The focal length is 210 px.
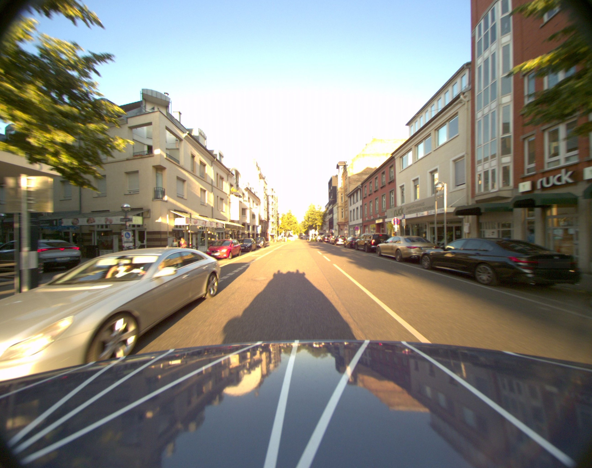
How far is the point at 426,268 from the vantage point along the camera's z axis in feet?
29.5

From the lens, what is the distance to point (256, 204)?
155 feet

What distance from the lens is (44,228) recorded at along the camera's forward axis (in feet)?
54.8

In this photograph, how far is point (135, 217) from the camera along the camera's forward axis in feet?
47.8

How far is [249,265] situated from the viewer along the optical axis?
40.1 ft

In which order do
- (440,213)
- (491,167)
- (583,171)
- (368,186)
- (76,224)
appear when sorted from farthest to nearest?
(368,186) → (76,224) → (440,213) → (491,167) → (583,171)

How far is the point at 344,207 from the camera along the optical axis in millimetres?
47189

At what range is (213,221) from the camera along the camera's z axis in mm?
23977

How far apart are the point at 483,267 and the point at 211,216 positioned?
22637mm

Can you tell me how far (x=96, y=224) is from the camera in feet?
47.5

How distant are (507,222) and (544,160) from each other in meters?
2.91

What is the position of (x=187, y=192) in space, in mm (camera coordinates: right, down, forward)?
(-9553, -3798, 18150)

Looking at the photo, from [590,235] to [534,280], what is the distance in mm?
4757

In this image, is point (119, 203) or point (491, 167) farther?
point (119, 203)

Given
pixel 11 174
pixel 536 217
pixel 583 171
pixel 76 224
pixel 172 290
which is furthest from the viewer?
pixel 76 224

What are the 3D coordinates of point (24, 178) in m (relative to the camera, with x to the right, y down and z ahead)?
(-8.78, -1.86, 6.70)

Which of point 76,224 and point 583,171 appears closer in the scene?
point 583,171

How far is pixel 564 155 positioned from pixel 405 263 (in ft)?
23.8

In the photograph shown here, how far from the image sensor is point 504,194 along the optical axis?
32.5ft

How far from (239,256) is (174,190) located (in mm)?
7195

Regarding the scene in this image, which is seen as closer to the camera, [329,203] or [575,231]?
[575,231]

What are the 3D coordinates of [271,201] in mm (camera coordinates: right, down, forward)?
(-8086, -10817, 65457)

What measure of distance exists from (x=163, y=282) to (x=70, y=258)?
37.4ft
